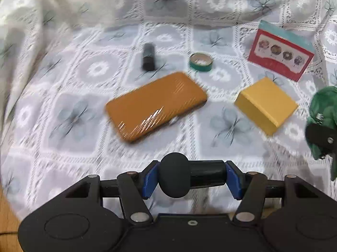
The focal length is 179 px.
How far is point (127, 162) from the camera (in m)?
0.212
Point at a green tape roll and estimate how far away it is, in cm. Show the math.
Location: (201, 62)
Edge pixels: (189, 60), (212, 63)
Size in pixels = sqrt((212 - 189)^2 + (63 - 60)^2) = 23 px
Actual size: about 4.7 cm
Depth = focal length * actual size / size in pixels = 179 * 4.7 / 23 = 36.6 cm
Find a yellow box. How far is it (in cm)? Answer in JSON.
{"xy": [266, 104], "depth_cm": 26.8}
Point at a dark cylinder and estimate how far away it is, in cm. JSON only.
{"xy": [149, 57], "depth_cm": 31.6}
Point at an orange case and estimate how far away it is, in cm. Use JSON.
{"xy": [156, 107], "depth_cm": 25.2}
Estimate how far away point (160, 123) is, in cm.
24.0
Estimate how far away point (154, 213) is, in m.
0.191
